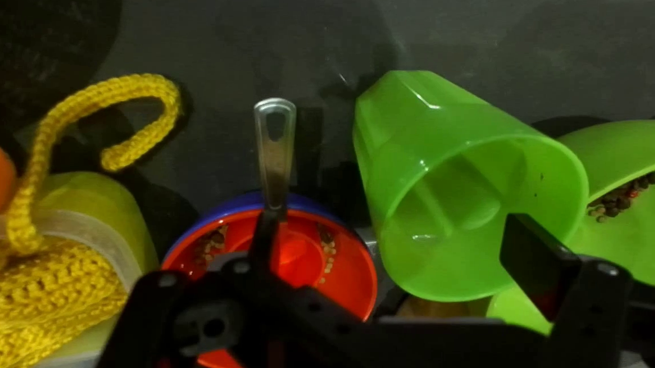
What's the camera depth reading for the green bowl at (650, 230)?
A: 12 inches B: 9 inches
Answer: A: 12 inches
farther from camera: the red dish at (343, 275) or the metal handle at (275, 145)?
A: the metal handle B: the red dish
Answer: B: the red dish
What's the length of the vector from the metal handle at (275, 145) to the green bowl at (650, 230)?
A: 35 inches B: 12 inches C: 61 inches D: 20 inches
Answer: B: 12 inches
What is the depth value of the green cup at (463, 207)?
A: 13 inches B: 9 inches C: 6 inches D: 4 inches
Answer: B: 9 inches
